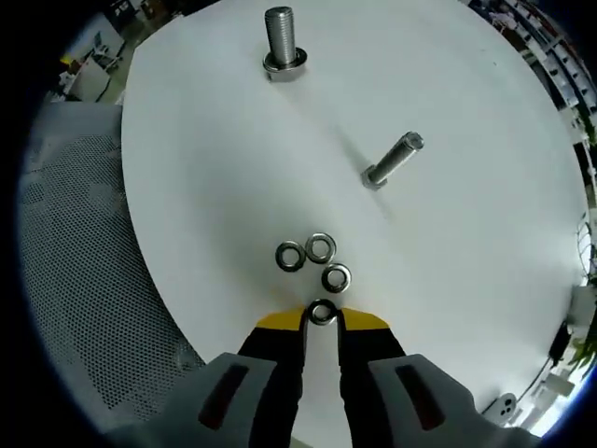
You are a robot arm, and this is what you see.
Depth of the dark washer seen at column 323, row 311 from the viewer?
12 cm.

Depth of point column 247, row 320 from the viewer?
12 cm.

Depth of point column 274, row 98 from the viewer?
13 cm.

